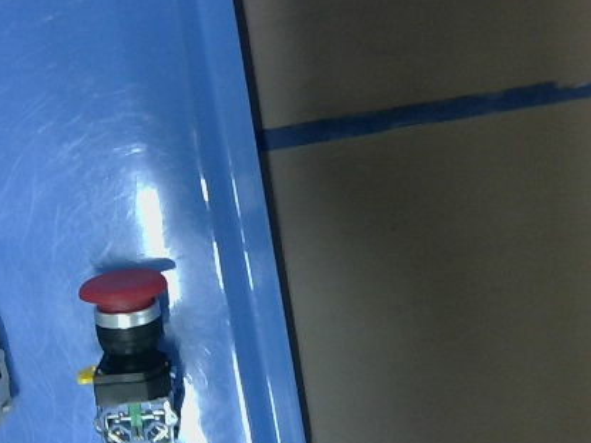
The estimated depth of the spot at pixel (191,134) from the camera is twelve inches.
Along the camera's viewing axis, the spot at pixel (66,244) is twelve inches out.
Along the camera's viewing axis, the spot at pixel (299,324) is thirteen inches out.
From the lens, the spot at pixel (564,249) is about thirteen inches away.
Measured in 3D, the distance from the spot at pixel (299,324) to the spot at pixel (474,77) is six inches.
Measured from the camera, the spot at pixel (276,378) is eleven inches away.
Going straight from the spot at pixel (483,120) to the spot at pixel (191,134) covers five inches.
The spot at pixel (474,77) lies at roughly twelve inches from the camera.
